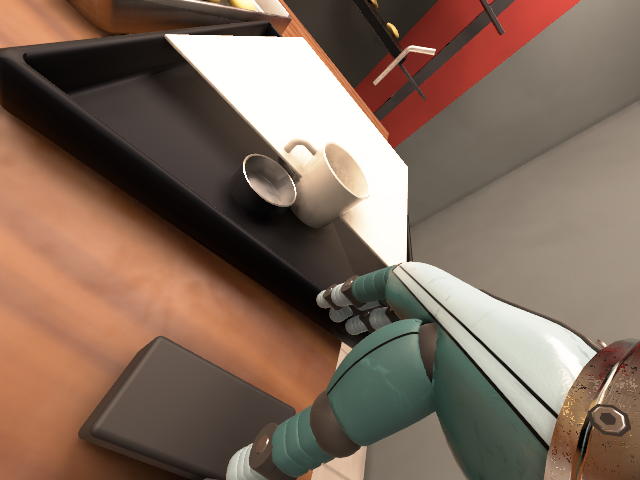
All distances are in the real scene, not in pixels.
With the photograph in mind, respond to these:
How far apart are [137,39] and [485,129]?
2125mm

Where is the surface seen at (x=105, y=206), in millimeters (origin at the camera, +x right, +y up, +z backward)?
(-181, 28, -224)

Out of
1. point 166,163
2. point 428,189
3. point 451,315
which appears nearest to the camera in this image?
point 451,315

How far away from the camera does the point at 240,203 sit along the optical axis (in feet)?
1.05

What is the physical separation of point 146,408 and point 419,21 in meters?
2.14

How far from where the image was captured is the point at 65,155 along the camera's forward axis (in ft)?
0.72

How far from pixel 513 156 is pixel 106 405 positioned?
7.842 feet

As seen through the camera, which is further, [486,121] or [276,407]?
[486,121]

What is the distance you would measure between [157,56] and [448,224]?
2100 mm

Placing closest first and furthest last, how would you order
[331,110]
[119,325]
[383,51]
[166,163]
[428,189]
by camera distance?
[119,325]
[166,163]
[331,110]
[383,51]
[428,189]

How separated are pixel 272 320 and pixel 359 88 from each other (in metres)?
2.01

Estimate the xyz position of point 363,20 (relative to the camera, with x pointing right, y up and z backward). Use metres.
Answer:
(0.272, 1.375, -1.660)

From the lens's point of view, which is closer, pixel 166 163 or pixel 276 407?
pixel 276 407

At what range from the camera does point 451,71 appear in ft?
5.57

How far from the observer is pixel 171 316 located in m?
0.22

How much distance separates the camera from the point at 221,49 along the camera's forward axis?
0.38 m

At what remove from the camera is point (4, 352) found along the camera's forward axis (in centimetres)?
15.1

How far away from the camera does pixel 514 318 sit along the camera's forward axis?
61mm

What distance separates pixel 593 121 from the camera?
1.66 metres

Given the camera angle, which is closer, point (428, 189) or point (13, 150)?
point (13, 150)

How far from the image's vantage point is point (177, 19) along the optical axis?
379mm

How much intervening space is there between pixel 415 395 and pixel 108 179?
0.916ft

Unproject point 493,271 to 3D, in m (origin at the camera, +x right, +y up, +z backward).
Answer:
(0.946, -0.172, -1.445)
